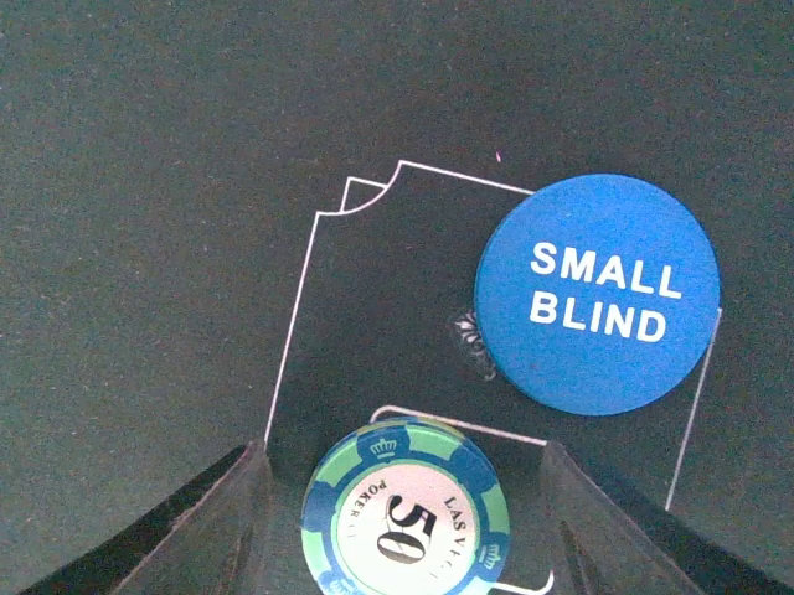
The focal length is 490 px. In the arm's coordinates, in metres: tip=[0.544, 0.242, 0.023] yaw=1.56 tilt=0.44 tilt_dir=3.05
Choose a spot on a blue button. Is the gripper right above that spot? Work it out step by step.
Blue button: at (597, 290)
Where the gripper would land: (406, 467)
Gap right in the picture ~ 0.038 m
Gap up in the picture ~ 0.034 m
Picture right, in the arm's axes = (cos(yaw), sin(yaw)) = (cos(1.56), sin(1.56)) = (0.011, 1.000)
Picture up, in the arm's axes = (-sin(yaw), cos(yaw)) = (-1.000, 0.011)
Move = gap right * picture right + gap up * picture up = 0.038 * (0.011, 1.000) + 0.034 * (-1.000, 0.011) = (-0.034, 0.038) m
Goal = tip + move = (0.544, 0.242) + (-0.034, 0.038) = (0.510, 0.280) m
Length of the move = sqrt((-0.034)**2 + 0.038**2) = 0.051 m
Lined up (within 0.02 m)? 0.051 >= 0.02, so no
